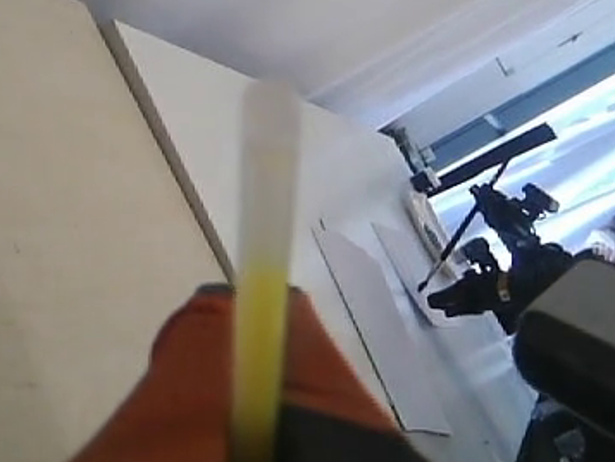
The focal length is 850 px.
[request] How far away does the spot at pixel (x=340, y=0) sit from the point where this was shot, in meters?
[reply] 0.951 meters
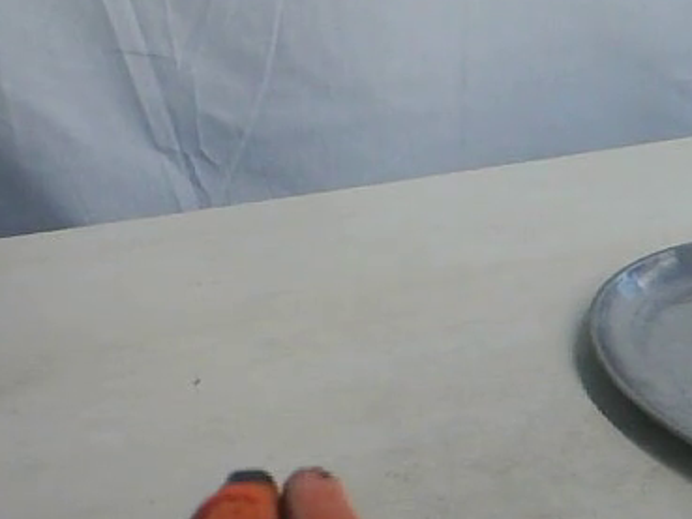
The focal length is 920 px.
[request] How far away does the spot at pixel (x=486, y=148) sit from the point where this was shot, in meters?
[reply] 0.873 meters
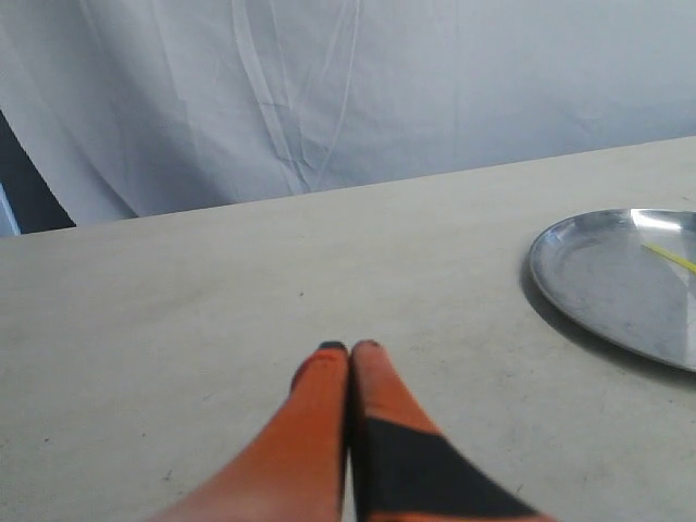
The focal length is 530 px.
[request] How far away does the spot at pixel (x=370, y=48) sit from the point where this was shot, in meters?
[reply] 0.752 meters
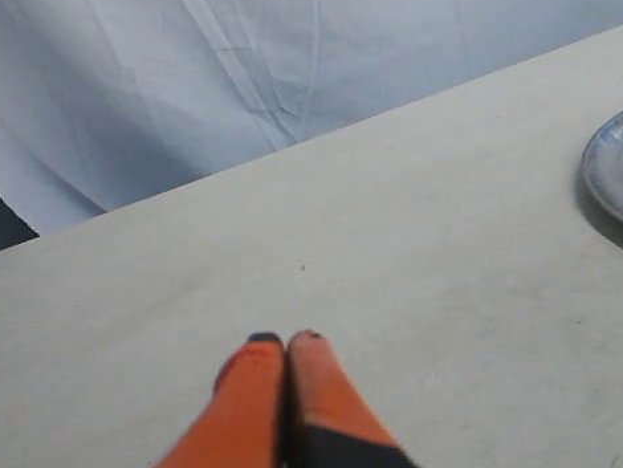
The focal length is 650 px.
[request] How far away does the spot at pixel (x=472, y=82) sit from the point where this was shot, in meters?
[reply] 0.695 meters
